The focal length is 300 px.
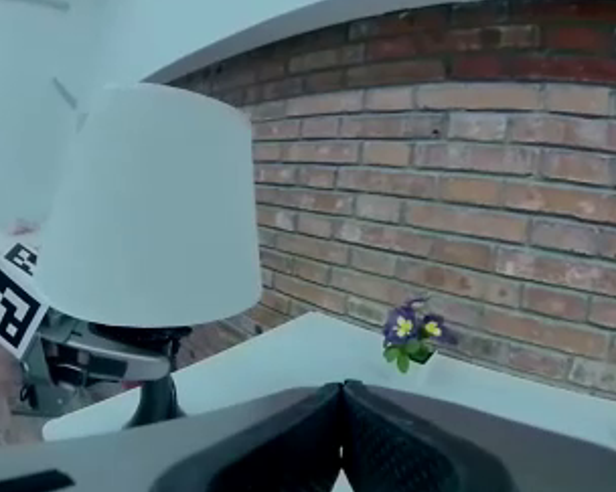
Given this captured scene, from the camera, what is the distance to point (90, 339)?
0.257m

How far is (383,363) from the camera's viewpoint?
0.554 metres

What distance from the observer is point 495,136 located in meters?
0.455

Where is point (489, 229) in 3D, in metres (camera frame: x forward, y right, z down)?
(0.485, 0.320, -0.027)

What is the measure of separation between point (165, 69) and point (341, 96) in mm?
673

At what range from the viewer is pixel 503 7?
1.296ft

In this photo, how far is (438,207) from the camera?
1.774ft

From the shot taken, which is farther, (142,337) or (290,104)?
(290,104)

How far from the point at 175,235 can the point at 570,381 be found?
0.645 m

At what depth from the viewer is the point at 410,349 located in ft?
1.349

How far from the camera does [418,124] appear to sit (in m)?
0.543

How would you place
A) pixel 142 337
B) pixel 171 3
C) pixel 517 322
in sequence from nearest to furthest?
pixel 142 337 < pixel 517 322 < pixel 171 3

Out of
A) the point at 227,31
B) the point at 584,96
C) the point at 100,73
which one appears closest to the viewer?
the point at 584,96

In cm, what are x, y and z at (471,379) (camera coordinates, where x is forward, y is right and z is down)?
(48.5, 28.9, 24.8)

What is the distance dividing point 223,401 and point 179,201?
36.4 centimetres

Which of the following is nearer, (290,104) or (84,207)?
(84,207)

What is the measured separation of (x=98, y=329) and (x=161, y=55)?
992 millimetres

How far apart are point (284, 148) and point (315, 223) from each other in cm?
21.7

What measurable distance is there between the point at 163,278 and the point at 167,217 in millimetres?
47

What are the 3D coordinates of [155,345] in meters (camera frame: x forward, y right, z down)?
(0.297, -0.158, 0.102)

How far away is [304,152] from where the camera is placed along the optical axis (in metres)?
0.732

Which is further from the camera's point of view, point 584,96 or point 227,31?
point 227,31

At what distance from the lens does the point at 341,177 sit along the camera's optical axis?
2.213ft
